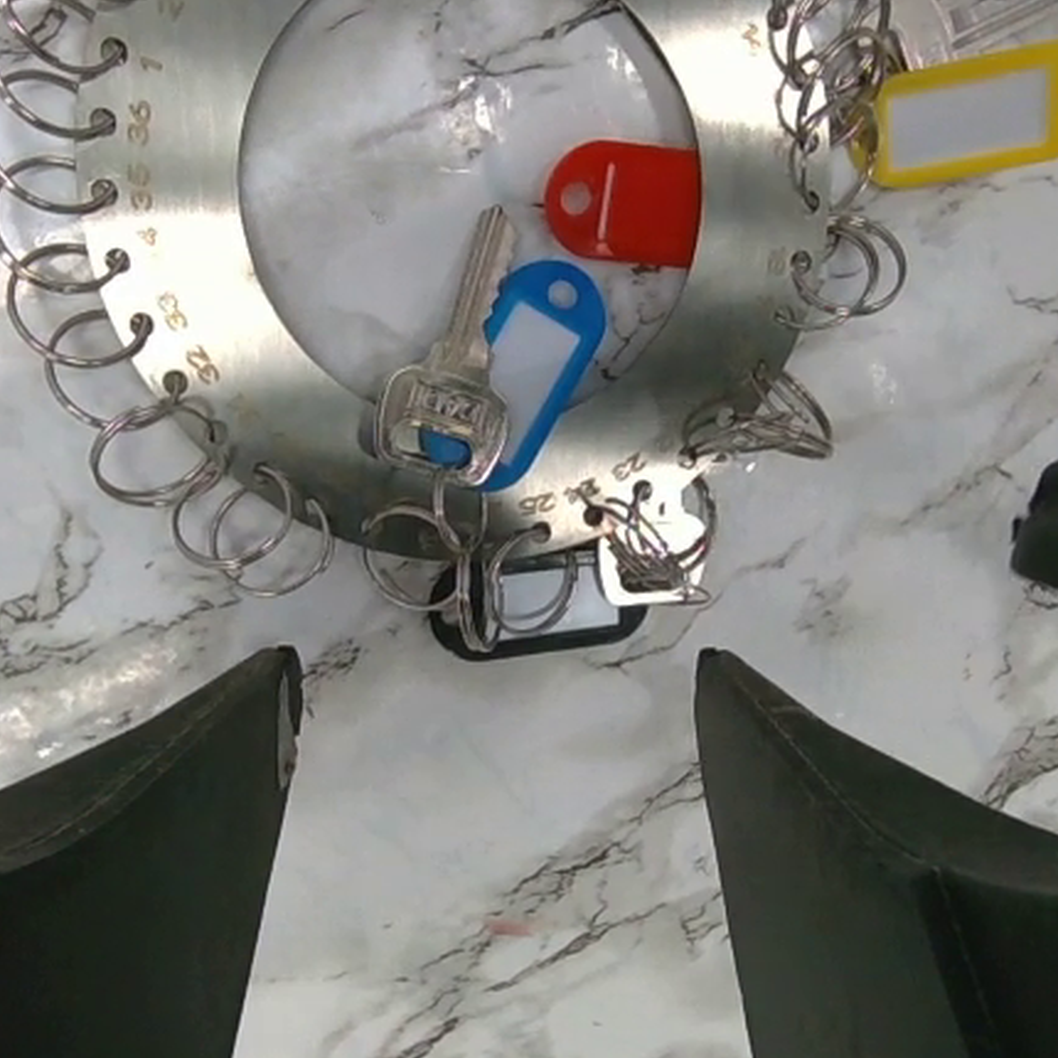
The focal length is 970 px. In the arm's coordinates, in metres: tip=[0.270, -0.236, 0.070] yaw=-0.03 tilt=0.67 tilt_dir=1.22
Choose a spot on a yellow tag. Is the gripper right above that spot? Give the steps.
Yellow tag: at (1012, 109)
Spot straight below the gripper: (439, 580)
Error right in the image ≈ 0.114 m
Error up in the image ≈ 0.093 m
Image right, in the arm's axes = (cos(yaw), sin(yaw)) = (cos(-0.03), sin(-0.03)) = (1.000, -0.030)
Image up, in the arm's axes = (-sin(yaw), cos(yaw)) = (0.030, 1.000)
Move = error right × image right + error up × image up = 0.114 × (1.000, -0.030) + 0.093 × (0.030, 1.000) = (0.117, 0.090) m
Target = tip + move = (0.270, -0.236) + (0.117, 0.090) = (0.387, -0.146) m
Length of the move = √(0.117² + 0.090²) = 0.148 m
Lined up (within 0.02 m)? 0.148 ≥ 0.02, so no
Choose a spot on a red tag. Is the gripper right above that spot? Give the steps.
Red tag: at (623, 202)
Spot straight below the gripper: (439, 580)
Error right in the image ≈ 0.037 m
Error up in the image ≈ 0.075 m
Image right, in the arm's axes = (cos(yaw), sin(yaw)) = (cos(-0.03), sin(-0.03)) = (1.000, -0.030)
Image up, in the arm's axes = (-sin(yaw), cos(yaw)) = (0.030, 1.000)
Move = error right × image right + error up × image up = 0.037 × (1.000, -0.030) + 0.075 × (0.030, 1.000) = (0.039, 0.074) m
Target = tip + move = (0.270, -0.236) + (0.039, 0.074) = (0.309, -0.162) m
Length of the move = √(0.039² + 0.074²) = 0.084 m
Lined up (within 0.02 m)? 0.084 ≥ 0.02, so no
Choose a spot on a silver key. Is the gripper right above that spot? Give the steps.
Silver key: at (941, 30)
Spot straight below the gripper: (439, 580)
Error right in the image ≈ 0.105 m
Error up in the image ≈ 0.110 m
Image right, in the arm's axes = (cos(yaw), sin(yaw)) = (cos(-0.03), sin(-0.03)) = (1.000, -0.030)
Image up, in the arm's axes = (-sin(yaw), cos(yaw)) = (0.030, 1.000)
Move = error right × image right + error up × image up = 0.105 × (1.000, -0.030) + 0.110 × (0.030, 1.000) = (0.108, 0.107) m
Target = tip + move = (0.270, -0.236) + (0.108, 0.107) = (0.378, -0.129) m
Length of the move = √(0.108² + 0.107²) = 0.152 m
Lined up (within 0.02 m)? 0.152 ≥ 0.02, so no
